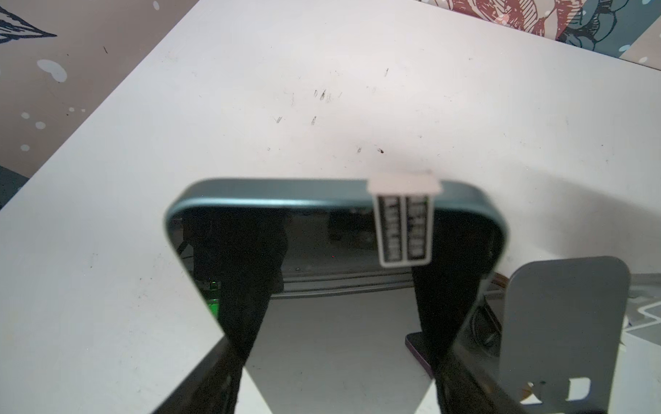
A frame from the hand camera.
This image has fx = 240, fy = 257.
the surface at (61, 267) distance from viewpoint	23 centimetres.
shallower of the surface at (529, 349) and the surface at (68, 6)	The surface at (529, 349).
the surface at (483, 408) or the surface at (163, 20) farther away	The surface at (163, 20).
